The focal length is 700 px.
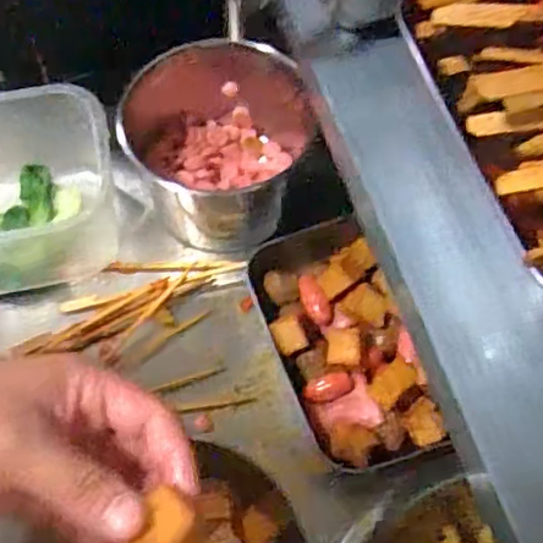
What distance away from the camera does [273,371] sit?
558mm

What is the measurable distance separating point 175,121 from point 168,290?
0.16 metres

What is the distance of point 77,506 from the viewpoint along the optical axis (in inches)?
10.48

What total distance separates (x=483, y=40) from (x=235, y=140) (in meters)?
0.35

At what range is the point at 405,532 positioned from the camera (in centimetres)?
47.0

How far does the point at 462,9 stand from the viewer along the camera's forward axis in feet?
1.05

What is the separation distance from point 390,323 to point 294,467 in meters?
0.13

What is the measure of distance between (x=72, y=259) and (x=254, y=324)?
0.16 metres

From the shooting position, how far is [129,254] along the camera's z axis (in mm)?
625

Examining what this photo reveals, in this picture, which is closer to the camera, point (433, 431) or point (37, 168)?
point (433, 431)

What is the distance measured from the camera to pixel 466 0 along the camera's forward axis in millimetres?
321

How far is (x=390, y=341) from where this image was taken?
0.54m

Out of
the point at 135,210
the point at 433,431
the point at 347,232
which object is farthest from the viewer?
the point at 135,210

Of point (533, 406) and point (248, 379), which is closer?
point (533, 406)

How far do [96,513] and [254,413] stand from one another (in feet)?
0.93

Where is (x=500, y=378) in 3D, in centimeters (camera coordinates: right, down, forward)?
(9.8, 4.6, 30.7)

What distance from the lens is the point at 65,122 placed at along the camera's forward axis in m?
0.59

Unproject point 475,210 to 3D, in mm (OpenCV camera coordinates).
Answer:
(89, -27, 315)

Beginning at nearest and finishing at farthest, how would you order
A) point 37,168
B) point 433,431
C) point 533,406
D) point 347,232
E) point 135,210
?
point 533,406
point 433,431
point 347,232
point 37,168
point 135,210

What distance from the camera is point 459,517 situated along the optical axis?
0.47 m

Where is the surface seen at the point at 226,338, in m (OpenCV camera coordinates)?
(-0.037, 0.055, 0.575)

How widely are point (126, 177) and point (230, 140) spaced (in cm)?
10.2

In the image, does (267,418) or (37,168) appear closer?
(267,418)
